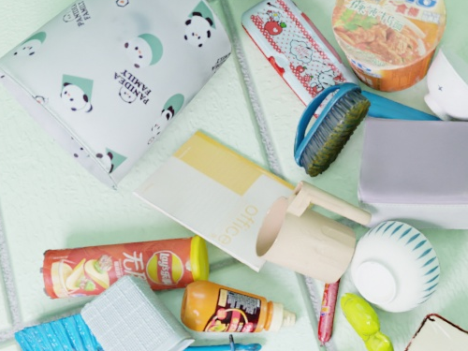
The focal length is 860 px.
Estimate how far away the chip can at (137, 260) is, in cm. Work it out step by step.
Edge pixels: (43, 276), (208, 260)
True size across the view ≈ 22.3 cm
Size in pixels = √((208 − 43)² + (276 − 260)²) = 166 px
Depth = focal length × true size / size in pixels = 860 × 22.3 / 166 = 115.5 cm
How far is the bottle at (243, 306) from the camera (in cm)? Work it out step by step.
Edge pixels: (181, 309), (295, 314)
True size across the view ≈ 14.9 cm
Size in pixels = √((295 − 181)² + (314 − 309)²) = 114 px
Depth = focal length × true size / size in pixels = 860 × 14.9 / 114 = 112.4 cm
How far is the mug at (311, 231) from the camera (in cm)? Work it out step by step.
Edge pixels: (267, 211), (354, 253)
True size across the view ≈ 12.2 cm
Size in pixels = √((354 − 267)² + (253 − 211)²) = 97 px
Depth = focal length × true size / size in pixels = 860 × 12.2 / 97 = 108.2 cm
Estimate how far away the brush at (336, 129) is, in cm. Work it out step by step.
Edge pixels: (357, 84), (299, 166)
True size across the view ≈ 13.4 cm
Size in pixels = √((357 − 299)² + (166 − 84)²) = 100 px
Depth = focal length × true size / size in pixels = 860 × 13.4 / 100 = 115.2 cm
